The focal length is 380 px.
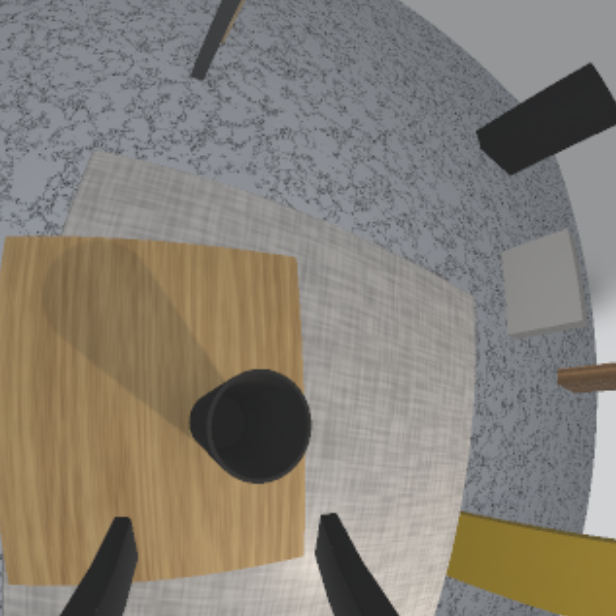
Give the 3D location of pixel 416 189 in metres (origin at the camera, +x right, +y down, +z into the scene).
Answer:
(0.647, -0.693, 2.082)

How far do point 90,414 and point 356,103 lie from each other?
2.268 m

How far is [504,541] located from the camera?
1128 millimetres

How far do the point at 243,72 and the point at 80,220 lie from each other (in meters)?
1.783

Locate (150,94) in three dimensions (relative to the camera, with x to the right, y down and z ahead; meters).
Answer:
(-0.610, -0.959, 1.362)

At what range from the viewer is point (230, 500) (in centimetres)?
29.2

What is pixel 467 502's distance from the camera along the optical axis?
5.810 ft

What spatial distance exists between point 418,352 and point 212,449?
0.315 meters

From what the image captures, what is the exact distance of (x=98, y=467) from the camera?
24.2cm

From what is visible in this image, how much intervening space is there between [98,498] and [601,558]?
1433 mm

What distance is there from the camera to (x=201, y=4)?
5.580ft

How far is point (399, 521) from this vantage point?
1.267 feet

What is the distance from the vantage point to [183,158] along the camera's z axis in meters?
1.357

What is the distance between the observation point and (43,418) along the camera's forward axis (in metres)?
0.229
